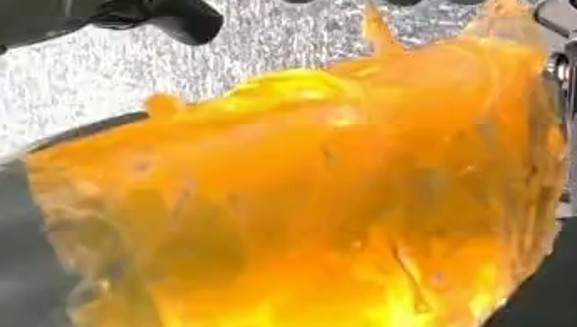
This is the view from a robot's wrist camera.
Prompt: please estimate depth for the spot at pixel (124, 56)
A rough figure will do.
Response: 1012 mm

Prompt: What is the true 3D distance from the spot at pixel (237, 39) to the spot at pixel (104, 64)? A rough figure will do.
Response: 266 mm

Prompt: Report the depth value at the spot at pixel (527, 322). A rough figure will do.
Response: 164 mm

Prompt: Along the viewing direction, how far away is the spot at pixel (104, 64)? A rough figure will do.
Response: 1048 mm

Prompt: Is the spot at pixel (237, 39) farther from the camera than the spot at pixel (557, 42)?
Response: Yes

Prompt: Determine the distance from the spot at pixel (124, 56) to the spot at pixel (557, 42). A rough figure will do.
Response: 613 mm

